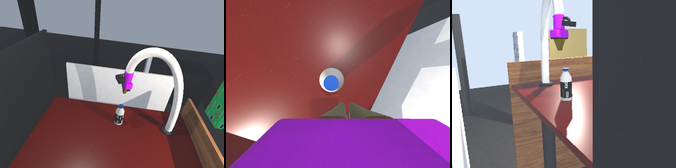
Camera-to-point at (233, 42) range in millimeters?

About 325 millimeters.

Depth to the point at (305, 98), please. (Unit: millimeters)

About 365 millimeters.

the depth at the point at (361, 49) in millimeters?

About 344 millimeters.

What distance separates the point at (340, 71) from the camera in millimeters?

About 241 millimeters.

